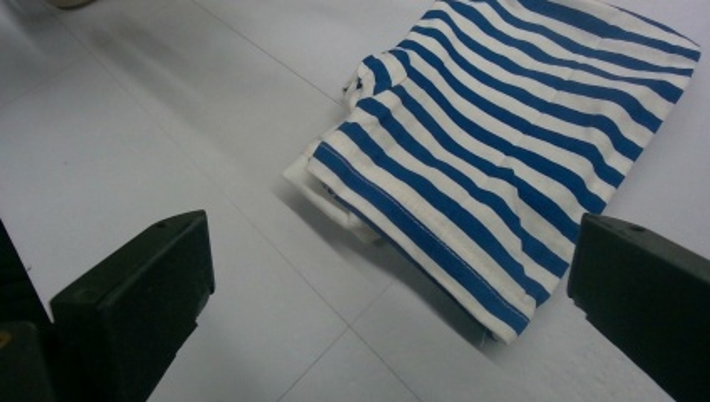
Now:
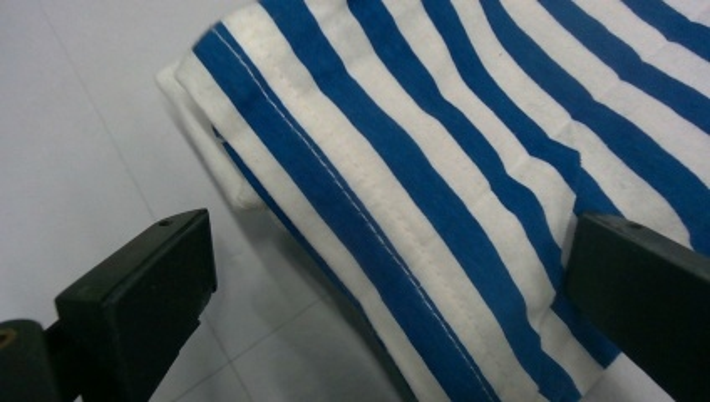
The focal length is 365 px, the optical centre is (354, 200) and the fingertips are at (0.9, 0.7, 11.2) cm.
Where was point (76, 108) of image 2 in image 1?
[218, 203]
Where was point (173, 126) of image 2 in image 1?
[283, 203]
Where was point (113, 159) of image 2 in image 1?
[249, 228]
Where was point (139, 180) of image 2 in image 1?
[268, 237]
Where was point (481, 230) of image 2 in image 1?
[470, 214]
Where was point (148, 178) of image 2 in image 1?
[273, 235]
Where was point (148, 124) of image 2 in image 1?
[266, 205]
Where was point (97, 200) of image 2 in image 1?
[245, 253]
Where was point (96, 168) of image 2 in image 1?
[239, 235]
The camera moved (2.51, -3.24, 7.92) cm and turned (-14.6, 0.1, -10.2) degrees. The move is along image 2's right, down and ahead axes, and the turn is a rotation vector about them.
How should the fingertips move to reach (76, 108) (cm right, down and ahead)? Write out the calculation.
Match in image 1: (218, 203)
Lens distortion: small
With the camera's turn undone = (218, 203) rotated by (14.6, -0.1, 10.2) degrees = (222, 83)
Disparity in x = 222 − 76 = 146 px
Pixels from centre = 222 − 354 = -132 px
Depth = (focal length × move right − pixels from centre × move ahead) / disparity = (365 × 2.51 − (-132) × 7.92) / 146 = (916.15 − (-1045.44)) / 146 = 1961.59 / 146 = 13.4 cm
Right of the camera ≈ -10.3 cm
Down from the camera ≈ -3.5 cm
From the fingertips = (right, down, depth) − fingertips = (-10.3, -3.5, 13.4) − (0.9, 0.7, 11.2) = (-11.2, -4.2, 2.2) cm
Between the fingers? no
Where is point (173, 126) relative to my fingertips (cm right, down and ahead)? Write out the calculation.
Match in image 1: (283, 203)
Lens distortion: small
With the camera's turn undone = (283, 203) rotated by (14.6, -0.1, 10.2) degrees = (289, 95)
Disparity in x = 289 − 173 = 116 px
Pixels from centre = 289 − 354 = -65 px
Depth = (focal length × move right − pixels from centre × move ahead) / disparity = (365 × 2.51 − (-65) × 7.92) / 116 = (916.15 − (-514.8)) / 116 = 1430.95 / 116 = 12.3 cm
Right of the camera = (x − centre x) × depth / focal length = (173 − 354) × 12.3 / 365 = -6.1 cm
Down from the camera = (y − centre y) × depth / focal length = (126 − 200) × 12.3 / 365 = -2.5 cm
From the fingertips = (right, down, depth) − fingertips = (-6.1, -2.5, 12.3) − (0.9, 0.7, 11.2) = (-7.0, -3.2, 1.1) cm
Between the fingers? no
